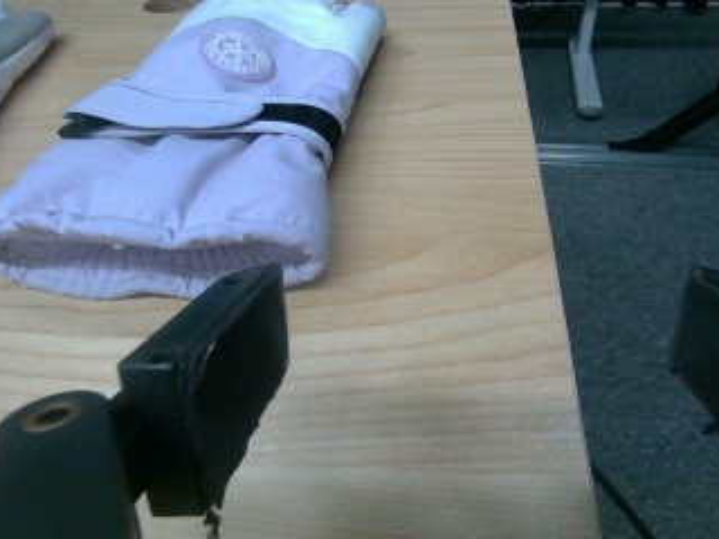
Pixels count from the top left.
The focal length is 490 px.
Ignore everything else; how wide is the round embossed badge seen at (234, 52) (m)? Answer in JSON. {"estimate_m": 0.031}
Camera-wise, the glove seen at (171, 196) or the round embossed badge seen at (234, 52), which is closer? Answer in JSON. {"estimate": "glove"}
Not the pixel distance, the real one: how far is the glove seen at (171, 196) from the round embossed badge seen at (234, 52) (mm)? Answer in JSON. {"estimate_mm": 93}
